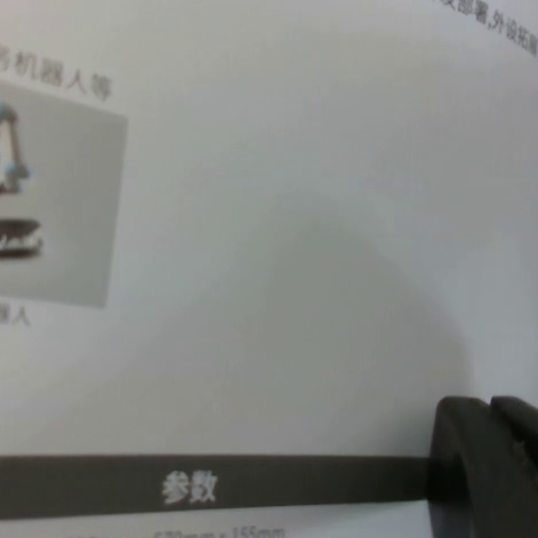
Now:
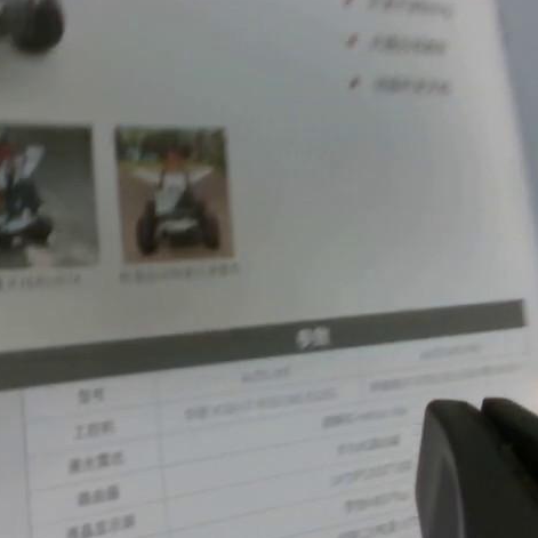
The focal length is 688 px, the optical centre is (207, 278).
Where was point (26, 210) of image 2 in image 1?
moved
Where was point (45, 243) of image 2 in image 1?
moved
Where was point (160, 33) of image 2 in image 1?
out of view
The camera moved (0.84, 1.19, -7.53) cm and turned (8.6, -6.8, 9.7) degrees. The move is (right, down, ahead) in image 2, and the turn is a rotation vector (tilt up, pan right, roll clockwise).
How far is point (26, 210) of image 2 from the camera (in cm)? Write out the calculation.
In image 1: it moved, so can't triangulate
Depth by eye ≈ 17.9 cm
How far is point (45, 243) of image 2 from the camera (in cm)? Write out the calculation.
In image 1: it moved, so can't triangulate
Depth by eye ≈ 17.9 cm
